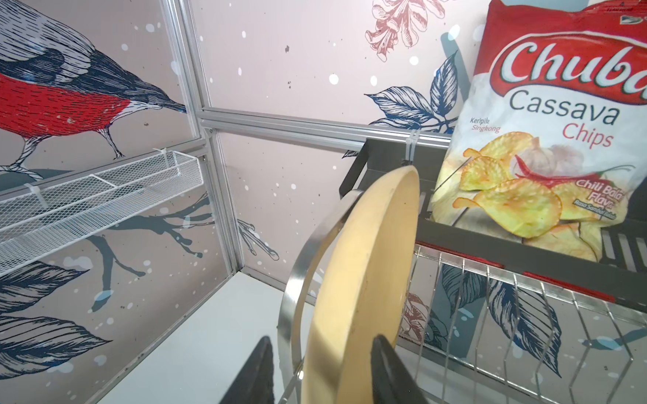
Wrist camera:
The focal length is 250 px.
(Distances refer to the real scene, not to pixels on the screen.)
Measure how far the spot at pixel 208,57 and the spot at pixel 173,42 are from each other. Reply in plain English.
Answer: About 0.066 m, straight-line.
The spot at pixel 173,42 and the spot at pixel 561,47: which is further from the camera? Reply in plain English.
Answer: The spot at pixel 173,42 is further.
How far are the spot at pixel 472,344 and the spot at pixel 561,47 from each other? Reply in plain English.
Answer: ~0.493 m
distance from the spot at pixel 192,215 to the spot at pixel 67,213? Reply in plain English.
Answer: It comes to 0.251 m.
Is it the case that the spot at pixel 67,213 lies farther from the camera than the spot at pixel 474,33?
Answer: yes
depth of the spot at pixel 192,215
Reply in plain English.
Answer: I'd say 0.621 m.
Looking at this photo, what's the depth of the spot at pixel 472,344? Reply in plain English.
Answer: Roughly 0.501 m from the viewpoint.
